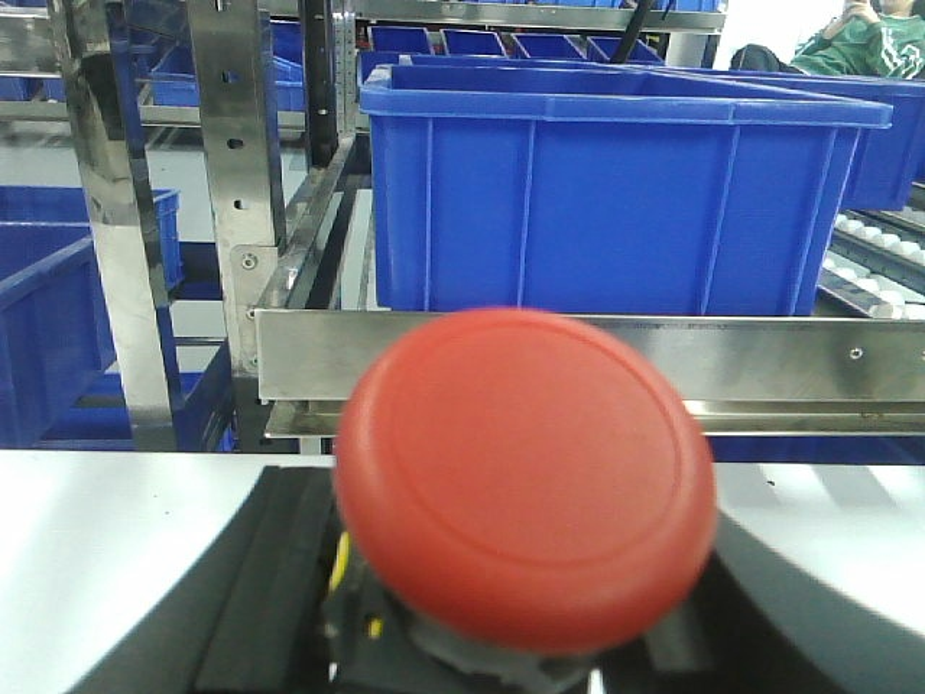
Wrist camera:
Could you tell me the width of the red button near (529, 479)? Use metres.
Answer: Maybe 0.044 metres.
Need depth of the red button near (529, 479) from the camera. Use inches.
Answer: The red button near (529, 479) sits about 3.1 inches away.
